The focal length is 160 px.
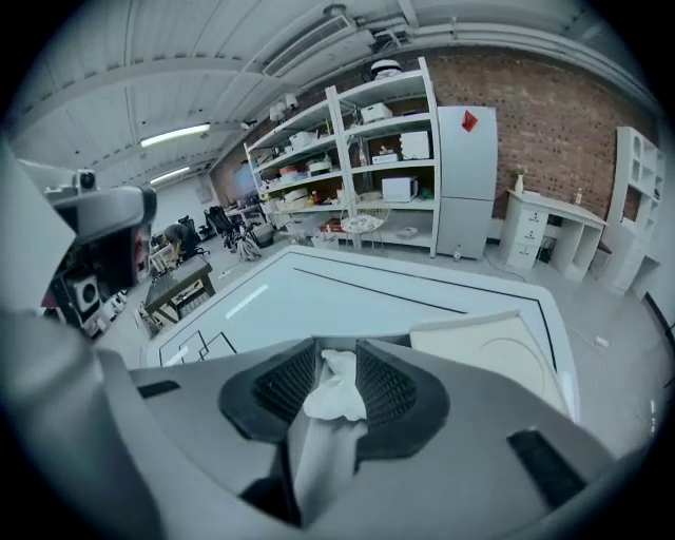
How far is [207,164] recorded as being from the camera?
4.313m

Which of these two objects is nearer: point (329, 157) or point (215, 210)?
point (329, 157)

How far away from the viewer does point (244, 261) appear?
2.730 meters

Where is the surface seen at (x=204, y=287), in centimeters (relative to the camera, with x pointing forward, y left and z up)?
(140.0, 140.6, -23.2)

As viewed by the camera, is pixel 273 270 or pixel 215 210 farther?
pixel 215 210

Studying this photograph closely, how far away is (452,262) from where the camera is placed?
1.551m

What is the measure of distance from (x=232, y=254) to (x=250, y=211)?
1.664 m

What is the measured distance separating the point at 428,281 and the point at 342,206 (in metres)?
1.907

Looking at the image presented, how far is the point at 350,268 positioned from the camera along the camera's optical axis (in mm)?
402

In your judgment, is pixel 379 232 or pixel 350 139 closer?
pixel 350 139

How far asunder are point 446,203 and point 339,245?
1.538 m

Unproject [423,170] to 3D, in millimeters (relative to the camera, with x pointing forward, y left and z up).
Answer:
(1649, -1065, 1171)

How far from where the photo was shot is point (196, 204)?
15.838 ft

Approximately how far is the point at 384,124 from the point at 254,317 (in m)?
1.845

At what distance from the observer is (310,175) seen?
6.544 feet

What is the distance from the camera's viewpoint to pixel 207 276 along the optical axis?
3.632 ft

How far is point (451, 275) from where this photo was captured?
29.7 centimetres

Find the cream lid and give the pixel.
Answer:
(496, 347)
